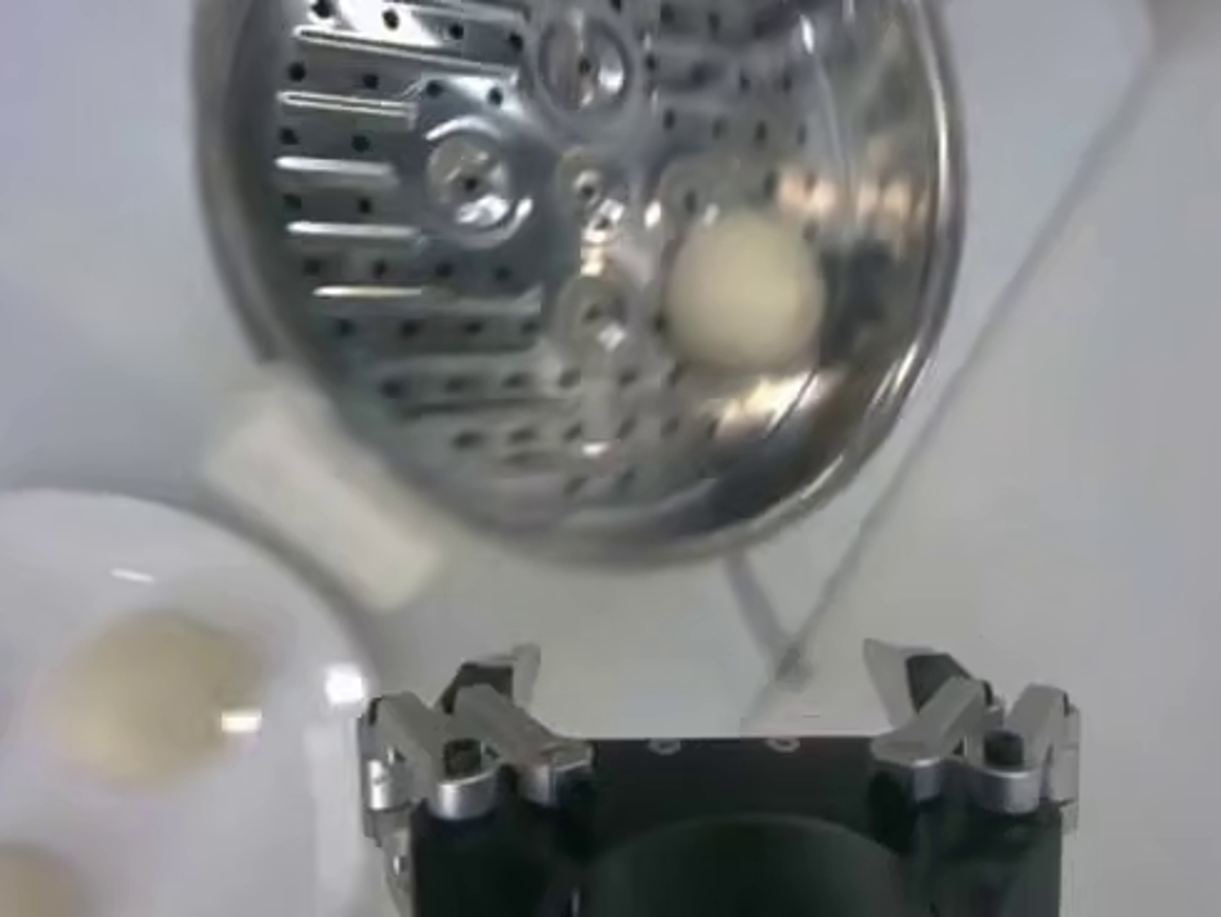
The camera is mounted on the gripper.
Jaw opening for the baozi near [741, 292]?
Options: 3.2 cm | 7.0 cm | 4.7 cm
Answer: 7.0 cm
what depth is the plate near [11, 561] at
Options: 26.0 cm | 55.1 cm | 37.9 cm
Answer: 37.9 cm
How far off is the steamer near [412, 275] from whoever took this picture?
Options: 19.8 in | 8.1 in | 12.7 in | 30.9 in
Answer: 12.7 in
